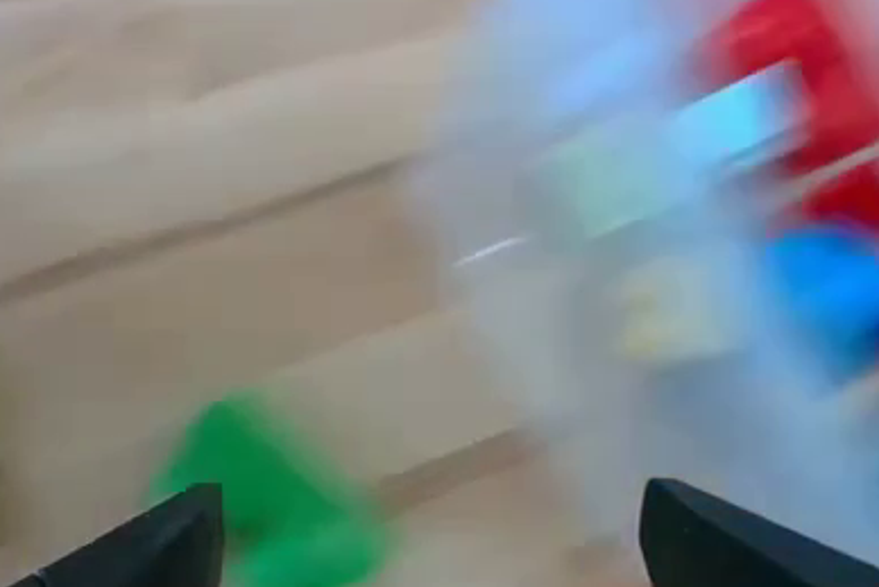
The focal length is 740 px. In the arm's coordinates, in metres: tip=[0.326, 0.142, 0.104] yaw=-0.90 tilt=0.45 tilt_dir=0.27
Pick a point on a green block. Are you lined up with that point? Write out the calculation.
Green block: at (304, 529)
Going straight down, the gripper lands at: (336, 466)
Error right in the image ~ -0.013 m
Error up in the image ~ -0.014 m
Image right, in the arm's axes = (cos(yaw), sin(yaw)) = (cos(-0.90), sin(-0.90)) = (0.622, -0.783)
Image up, in the arm's axes = (-sin(yaw), cos(yaw)) = (0.783, 0.622)
Move = error right * image right + error up * image up = -0.013 * (0.622, -0.783) + (-0.014) * (0.783, 0.622) = (-0.019, 0.001) m
Target = tip + move = (0.326, 0.142) + (-0.019, 0.001) = (0.307, 0.143) m
Distance to move = sqrt((-0.019)**2 + 0.001**2) = 0.019 m
Lined up (within 0.02 m)? 0.019 < 0.02, so yes
